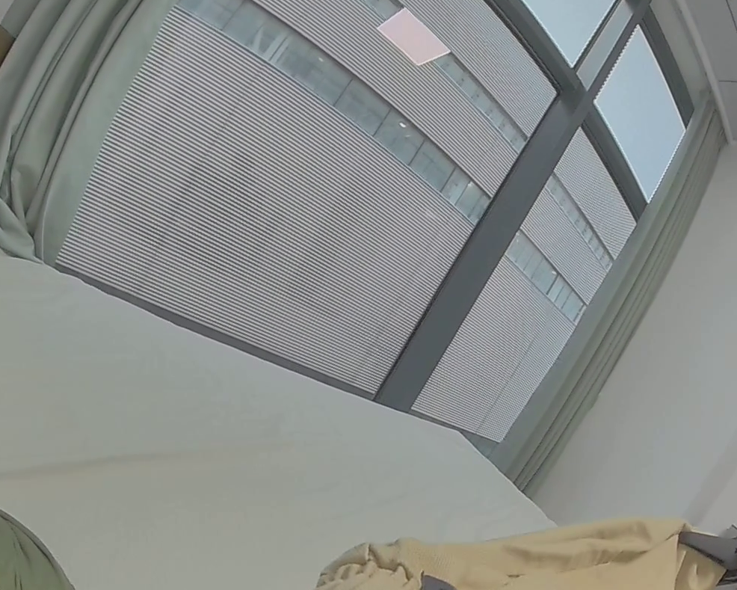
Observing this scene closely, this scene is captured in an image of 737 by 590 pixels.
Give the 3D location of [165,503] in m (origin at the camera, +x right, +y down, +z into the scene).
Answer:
(-0.253, 0.239, 0.396)

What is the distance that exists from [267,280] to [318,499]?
2.742 ft

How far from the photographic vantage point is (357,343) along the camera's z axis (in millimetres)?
1496

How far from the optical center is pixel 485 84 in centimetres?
143.9

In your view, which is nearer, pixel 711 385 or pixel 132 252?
pixel 132 252

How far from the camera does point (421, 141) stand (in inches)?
55.03

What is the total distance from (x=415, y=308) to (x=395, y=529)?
1.050 metres

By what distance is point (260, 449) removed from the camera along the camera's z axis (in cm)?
64.3

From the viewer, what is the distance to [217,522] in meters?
0.413

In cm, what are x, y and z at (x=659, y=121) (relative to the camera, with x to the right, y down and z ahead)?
(159.9, -107.2, 182.3)

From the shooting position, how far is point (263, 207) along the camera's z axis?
1.220m

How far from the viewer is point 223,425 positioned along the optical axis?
2.166 ft

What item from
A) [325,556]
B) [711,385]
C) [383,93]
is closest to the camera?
[325,556]

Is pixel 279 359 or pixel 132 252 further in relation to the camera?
pixel 279 359

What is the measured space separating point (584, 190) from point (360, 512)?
1758 millimetres

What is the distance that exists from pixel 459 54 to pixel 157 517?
5.328ft

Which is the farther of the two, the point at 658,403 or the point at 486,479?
the point at 658,403

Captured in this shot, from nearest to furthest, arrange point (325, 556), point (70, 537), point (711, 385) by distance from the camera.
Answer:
point (70, 537) → point (325, 556) → point (711, 385)

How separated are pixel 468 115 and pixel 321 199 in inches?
26.24

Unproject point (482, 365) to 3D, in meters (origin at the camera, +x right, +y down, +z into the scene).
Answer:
(0.512, 0.307, 1.677)

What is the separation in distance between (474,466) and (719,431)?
1.354 meters

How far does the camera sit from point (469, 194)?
1.545m

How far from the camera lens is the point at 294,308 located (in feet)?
4.437
